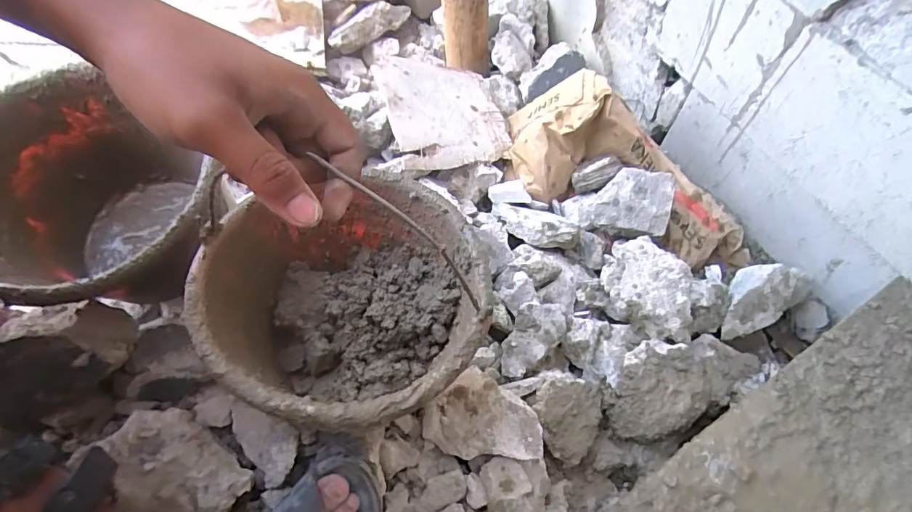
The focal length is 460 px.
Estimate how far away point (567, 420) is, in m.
0.550
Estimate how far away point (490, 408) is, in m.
0.497
